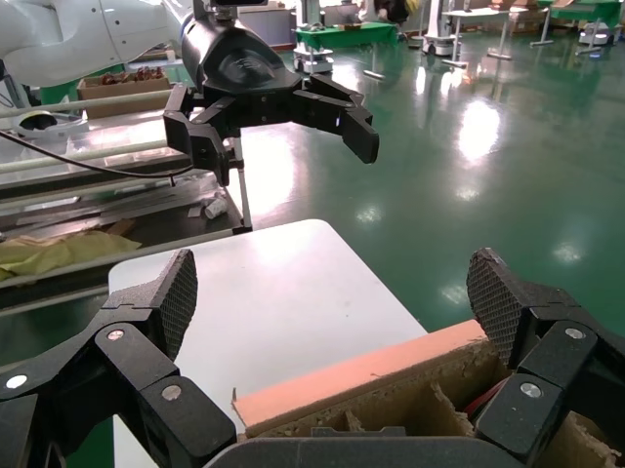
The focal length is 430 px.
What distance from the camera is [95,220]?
1.70 metres

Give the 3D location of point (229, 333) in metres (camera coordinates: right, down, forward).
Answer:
(-0.160, 0.194, 0.818)

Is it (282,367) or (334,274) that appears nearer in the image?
(282,367)

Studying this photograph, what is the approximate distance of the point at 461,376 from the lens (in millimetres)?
459

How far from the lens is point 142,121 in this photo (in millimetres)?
1705

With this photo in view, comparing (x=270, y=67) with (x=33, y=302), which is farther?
(x=33, y=302)

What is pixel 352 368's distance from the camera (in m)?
0.46

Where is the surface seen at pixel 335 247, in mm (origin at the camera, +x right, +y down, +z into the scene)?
(56, 33, 1060)

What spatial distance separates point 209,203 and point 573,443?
62.45 inches

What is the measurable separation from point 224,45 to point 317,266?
0.70 metres

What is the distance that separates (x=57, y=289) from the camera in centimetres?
143.3

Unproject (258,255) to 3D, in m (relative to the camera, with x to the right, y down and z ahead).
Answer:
(-0.132, 0.053, 1.028)

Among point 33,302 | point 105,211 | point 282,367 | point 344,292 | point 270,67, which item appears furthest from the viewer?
point 105,211

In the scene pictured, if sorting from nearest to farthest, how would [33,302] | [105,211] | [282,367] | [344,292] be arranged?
[282,367] < [344,292] < [33,302] < [105,211]

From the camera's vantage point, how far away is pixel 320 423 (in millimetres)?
394

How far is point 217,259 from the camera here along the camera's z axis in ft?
3.33

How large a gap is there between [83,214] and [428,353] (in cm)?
168.3

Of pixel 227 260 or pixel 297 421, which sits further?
pixel 227 260

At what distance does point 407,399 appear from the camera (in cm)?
43.9

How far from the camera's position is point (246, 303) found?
0.89 meters

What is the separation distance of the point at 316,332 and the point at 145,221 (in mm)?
1129

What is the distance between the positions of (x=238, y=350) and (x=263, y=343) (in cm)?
4.7

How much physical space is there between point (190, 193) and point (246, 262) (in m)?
0.98
